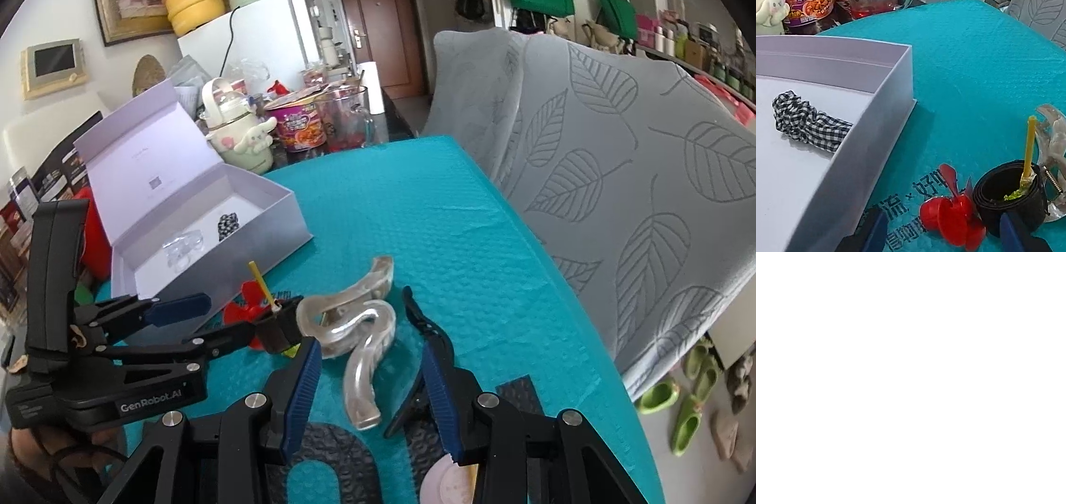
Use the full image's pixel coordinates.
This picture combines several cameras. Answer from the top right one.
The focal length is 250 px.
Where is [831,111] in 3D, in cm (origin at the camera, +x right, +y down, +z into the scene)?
(-7.0, -1.3, 21.6)

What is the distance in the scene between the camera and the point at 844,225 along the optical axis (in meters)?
0.133

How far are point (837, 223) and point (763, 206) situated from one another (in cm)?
7.6

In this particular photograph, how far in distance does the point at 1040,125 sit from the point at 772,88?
0.872ft

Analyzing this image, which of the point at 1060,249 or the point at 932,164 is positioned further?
the point at 932,164

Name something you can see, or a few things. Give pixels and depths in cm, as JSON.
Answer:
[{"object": "red clip", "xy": [953, 219], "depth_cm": 12.2}]

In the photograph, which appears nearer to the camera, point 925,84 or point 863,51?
point 863,51

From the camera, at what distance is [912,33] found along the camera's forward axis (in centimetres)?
29.9

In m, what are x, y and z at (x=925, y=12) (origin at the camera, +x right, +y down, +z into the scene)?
(0.016, -0.158, 0.328)

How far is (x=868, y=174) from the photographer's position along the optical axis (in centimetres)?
15.5

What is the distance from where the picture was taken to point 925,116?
21.2 cm

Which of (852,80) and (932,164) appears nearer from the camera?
(932,164)

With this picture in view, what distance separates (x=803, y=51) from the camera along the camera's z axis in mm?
224

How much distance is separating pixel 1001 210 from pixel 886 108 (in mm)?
94

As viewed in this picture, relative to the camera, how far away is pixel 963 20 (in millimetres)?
315

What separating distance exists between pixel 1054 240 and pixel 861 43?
20.5cm

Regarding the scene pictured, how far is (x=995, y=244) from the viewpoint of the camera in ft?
0.440

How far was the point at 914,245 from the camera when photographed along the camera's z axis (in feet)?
0.453
